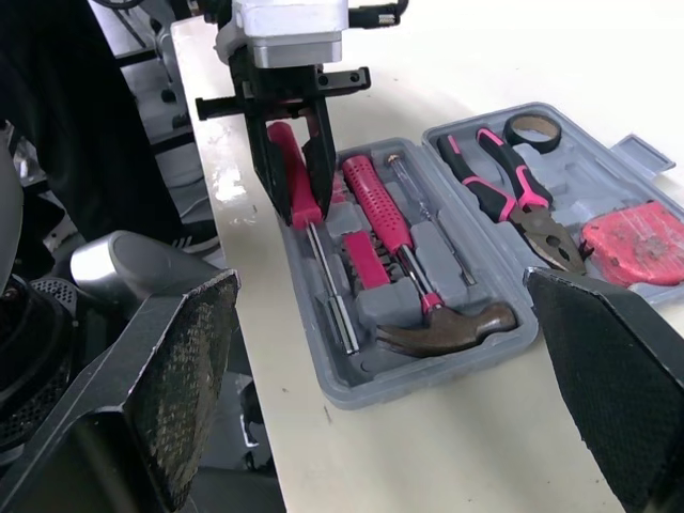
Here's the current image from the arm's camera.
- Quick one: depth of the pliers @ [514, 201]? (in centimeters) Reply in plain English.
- The camera sees the pliers @ [514, 201] at a depth of 27.5 centimeters.
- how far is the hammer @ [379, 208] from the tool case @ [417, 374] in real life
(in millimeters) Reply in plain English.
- The segment joining the tool case @ [417, 374] and the hammer @ [379, 208] has a length of 121 millimeters.
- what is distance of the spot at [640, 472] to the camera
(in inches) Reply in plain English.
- The estimated depth of the spot at [640, 472] from the camera is 2.5 inches.
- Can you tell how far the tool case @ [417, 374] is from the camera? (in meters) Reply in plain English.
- The z-distance from the camera to the tool case @ [417, 374] is 0.210 meters.
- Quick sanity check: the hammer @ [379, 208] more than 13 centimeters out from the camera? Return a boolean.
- True
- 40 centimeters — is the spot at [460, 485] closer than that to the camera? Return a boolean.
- True
